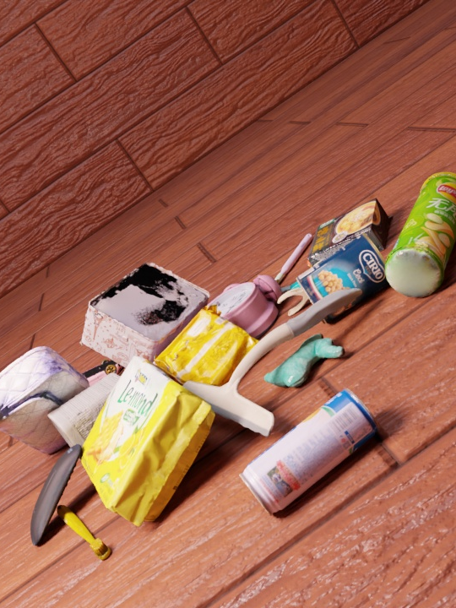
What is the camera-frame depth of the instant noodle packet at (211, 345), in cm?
106.5
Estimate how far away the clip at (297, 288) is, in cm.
111.8
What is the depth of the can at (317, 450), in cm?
74.3
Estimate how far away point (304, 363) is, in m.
0.930
